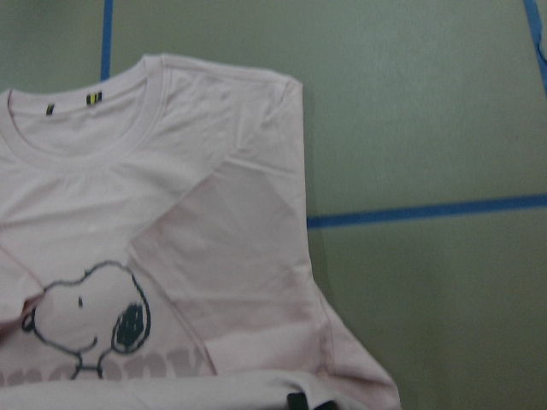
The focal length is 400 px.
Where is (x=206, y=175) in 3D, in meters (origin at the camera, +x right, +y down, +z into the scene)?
(-0.060, -0.025, 0.347)

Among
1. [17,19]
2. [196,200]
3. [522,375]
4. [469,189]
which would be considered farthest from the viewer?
[17,19]

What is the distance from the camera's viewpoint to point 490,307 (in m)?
0.287

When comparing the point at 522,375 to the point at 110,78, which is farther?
the point at 110,78

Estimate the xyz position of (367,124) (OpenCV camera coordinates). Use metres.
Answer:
(0.079, -0.068, 0.336)

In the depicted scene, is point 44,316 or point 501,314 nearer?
point 501,314

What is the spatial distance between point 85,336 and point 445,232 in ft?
1.009

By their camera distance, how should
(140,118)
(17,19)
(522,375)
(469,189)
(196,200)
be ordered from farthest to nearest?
(17,19) → (140,118) → (196,200) → (469,189) → (522,375)

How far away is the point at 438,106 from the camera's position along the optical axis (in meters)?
0.329

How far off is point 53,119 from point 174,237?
0.187m

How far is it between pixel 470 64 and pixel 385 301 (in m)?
0.210

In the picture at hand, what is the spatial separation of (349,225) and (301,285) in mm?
62

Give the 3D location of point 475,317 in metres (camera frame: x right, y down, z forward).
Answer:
(0.146, 0.083, 0.287)

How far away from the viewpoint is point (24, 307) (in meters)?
0.352

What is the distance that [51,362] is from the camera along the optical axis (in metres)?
0.335

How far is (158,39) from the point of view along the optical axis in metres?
0.398

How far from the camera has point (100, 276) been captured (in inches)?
13.59

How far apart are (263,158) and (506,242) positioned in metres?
0.200

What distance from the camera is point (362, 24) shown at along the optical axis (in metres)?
0.361

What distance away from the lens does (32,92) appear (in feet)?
1.348

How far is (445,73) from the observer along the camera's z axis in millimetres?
335

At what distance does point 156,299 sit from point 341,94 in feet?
0.778

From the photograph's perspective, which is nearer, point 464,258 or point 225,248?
point 464,258
